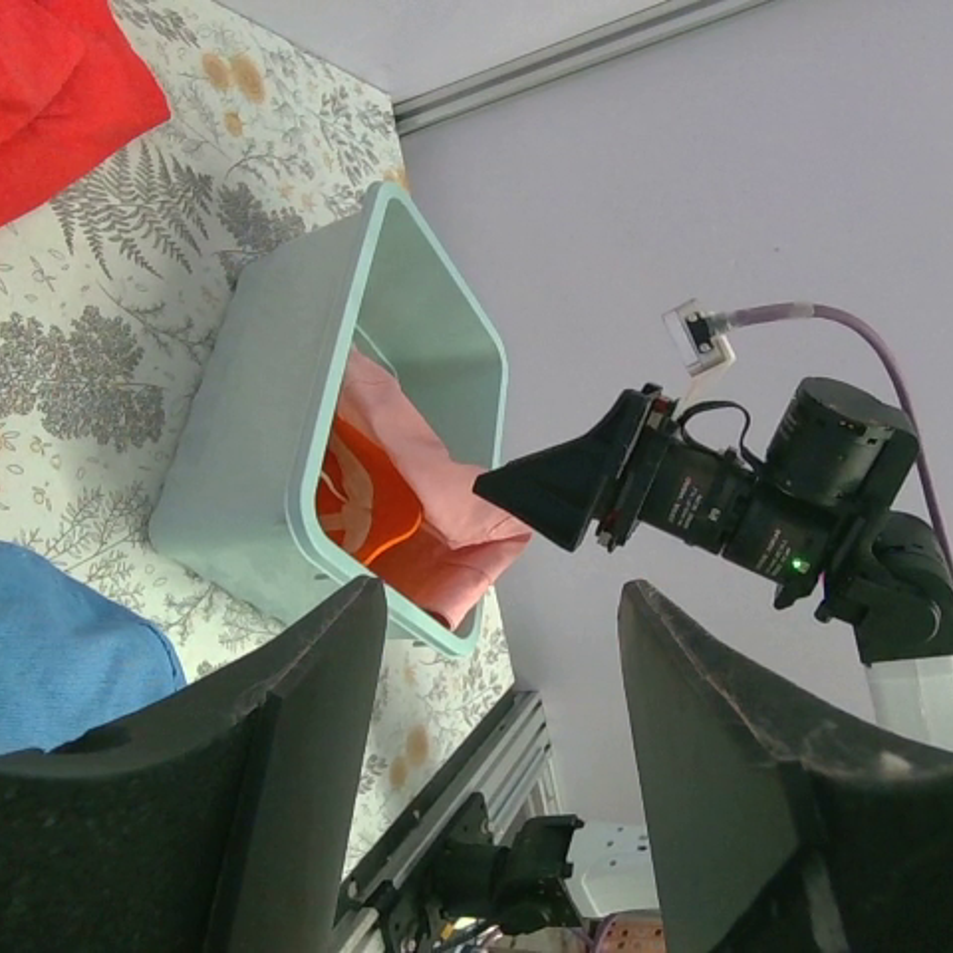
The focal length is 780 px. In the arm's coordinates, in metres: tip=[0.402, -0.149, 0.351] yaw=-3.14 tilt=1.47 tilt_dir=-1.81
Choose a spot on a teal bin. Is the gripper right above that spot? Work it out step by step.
Teal bin: at (276, 346)
Spot straight below the gripper: (81, 638)
Error right in the picture ≈ 0.195 m
Error up in the picture ≈ 0.255 m
Picture right, in the arm's axes = (cos(yaw), sin(yaw)) = (cos(-3.14), sin(-3.14)) = (-1.000, -0.002)
Picture up, in the arm's axes = (-sin(yaw), cos(yaw)) = (0.002, -1.000)
Move = error right * picture right + error up * picture up = 0.195 * (-1.000, -0.002) + 0.255 * (0.002, -1.000) = (-0.194, -0.255) m
Goal = tip + move = (0.402, -0.149) + (-0.194, -0.255) = (0.208, -0.404) m
Length of the move = sqrt((-0.194)^2 + (-0.255)^2) = 0.320 m
Lined up (within 0.02 m)? 0.320 >= 0.02, so no
